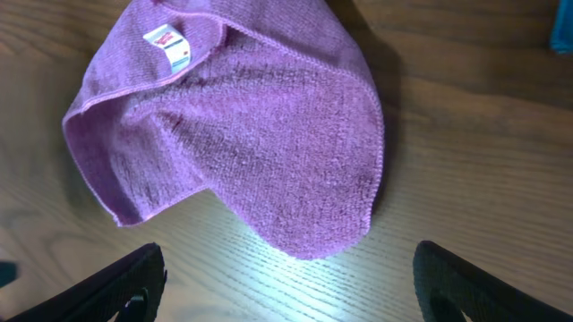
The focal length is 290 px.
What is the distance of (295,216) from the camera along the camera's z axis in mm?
196

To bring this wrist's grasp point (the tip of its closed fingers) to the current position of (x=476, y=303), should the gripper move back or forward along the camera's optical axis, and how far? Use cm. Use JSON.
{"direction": "back", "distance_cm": 3.3}

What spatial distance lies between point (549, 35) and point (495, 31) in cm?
2.3

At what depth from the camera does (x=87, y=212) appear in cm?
31.3

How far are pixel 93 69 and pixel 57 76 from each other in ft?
0.42

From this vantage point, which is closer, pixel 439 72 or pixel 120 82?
pixel 439 72

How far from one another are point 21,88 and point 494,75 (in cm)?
46.6

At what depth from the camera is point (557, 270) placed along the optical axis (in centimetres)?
15.6

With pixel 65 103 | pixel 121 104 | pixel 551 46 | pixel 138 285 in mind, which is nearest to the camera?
pixel 138 285

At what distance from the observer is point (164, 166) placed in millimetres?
257

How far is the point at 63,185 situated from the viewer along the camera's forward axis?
32.6cm

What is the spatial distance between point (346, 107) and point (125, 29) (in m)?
0.17

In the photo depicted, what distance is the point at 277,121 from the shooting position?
206 millimetres

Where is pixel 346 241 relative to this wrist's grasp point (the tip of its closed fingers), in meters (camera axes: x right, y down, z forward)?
(0.039, 0.017, 0.086)

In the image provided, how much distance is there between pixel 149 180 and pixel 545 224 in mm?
287

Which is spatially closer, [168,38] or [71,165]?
[168,38]

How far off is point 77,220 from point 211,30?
27.2 centimetres

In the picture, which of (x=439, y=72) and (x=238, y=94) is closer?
(x=439, y=72)

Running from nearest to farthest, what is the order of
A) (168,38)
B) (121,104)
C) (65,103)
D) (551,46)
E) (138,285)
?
1. (138,285)
2. (551,46)
3. (168,38)
4. (121,104)
5. (65,103)

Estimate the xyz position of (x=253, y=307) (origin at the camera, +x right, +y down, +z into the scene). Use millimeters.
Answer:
(-25, 122, 238)

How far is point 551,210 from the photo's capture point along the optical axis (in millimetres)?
155

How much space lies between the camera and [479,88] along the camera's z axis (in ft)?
0.53

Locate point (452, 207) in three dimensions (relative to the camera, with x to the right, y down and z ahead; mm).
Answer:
(101, 29, 173)

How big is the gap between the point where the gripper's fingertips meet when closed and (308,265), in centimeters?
12.9

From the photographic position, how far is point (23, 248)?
37.2 cm

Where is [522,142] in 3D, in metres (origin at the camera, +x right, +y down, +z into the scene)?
(0.130, -0.009, 0.157)

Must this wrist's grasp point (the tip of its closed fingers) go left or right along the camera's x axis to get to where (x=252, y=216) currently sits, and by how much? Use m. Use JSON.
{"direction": "left", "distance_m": 0.021}
